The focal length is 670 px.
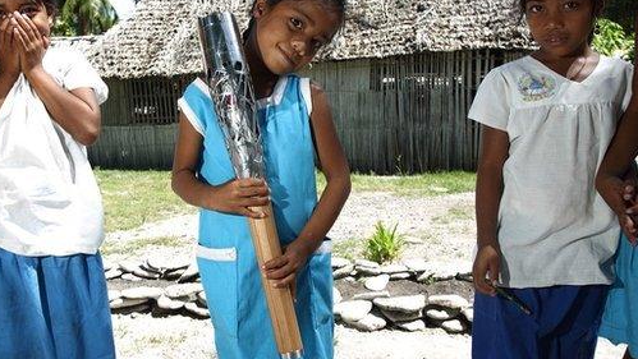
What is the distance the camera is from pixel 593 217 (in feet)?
6.14

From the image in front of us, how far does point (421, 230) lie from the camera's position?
6135 millimetres

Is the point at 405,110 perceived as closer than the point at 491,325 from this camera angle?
No

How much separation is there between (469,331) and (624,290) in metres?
1.84

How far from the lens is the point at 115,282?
172 inches

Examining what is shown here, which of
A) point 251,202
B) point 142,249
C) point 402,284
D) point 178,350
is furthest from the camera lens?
point 142,249

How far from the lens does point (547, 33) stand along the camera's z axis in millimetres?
1918

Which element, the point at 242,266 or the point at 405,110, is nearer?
the point at 242,266

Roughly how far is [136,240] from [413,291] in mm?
2912

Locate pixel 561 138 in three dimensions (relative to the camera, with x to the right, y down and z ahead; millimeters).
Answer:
(658, -109, 1874)

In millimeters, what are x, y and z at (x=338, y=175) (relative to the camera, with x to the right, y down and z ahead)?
(51, -9, 1863)

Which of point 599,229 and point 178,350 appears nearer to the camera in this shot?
point 599,229

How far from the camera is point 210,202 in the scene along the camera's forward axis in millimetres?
1717

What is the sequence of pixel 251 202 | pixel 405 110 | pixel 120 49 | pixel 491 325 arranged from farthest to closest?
pixel 120 49 > pixel 405 110 > pixel 491 325 > pixel 251 202

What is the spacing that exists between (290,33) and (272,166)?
35 cm

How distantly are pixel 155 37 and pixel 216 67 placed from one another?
38.3 feet

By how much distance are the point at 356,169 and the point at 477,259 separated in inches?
369

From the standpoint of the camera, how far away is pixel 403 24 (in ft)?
35.4

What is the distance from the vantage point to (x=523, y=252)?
191cm

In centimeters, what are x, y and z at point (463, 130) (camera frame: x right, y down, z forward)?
(222, -74, 1059)

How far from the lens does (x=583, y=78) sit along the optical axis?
191 centimetres

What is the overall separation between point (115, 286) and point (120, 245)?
1.49 metres

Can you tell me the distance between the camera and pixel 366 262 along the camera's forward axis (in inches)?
170
